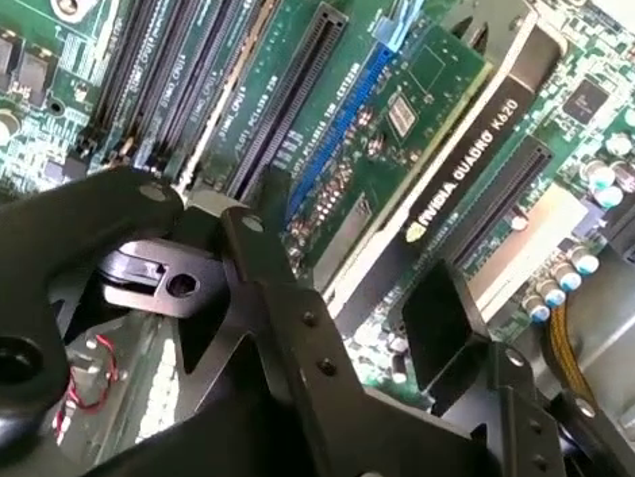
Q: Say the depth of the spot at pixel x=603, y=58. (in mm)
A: about 169 mm
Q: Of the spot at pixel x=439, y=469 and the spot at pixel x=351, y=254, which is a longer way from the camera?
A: the spot at pixel x=351, y=254
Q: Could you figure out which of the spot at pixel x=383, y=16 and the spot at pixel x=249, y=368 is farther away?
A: the spot at pixel x=383, y=16
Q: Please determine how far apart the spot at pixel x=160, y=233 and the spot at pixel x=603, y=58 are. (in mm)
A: about 149 mm
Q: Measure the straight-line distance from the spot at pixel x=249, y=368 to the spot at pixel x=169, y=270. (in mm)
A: about 29 mm
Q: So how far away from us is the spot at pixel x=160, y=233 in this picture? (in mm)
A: about 102 mm
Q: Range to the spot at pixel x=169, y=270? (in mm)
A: about 107 mm
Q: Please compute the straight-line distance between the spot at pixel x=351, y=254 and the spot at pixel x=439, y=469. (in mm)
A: about 61 mm
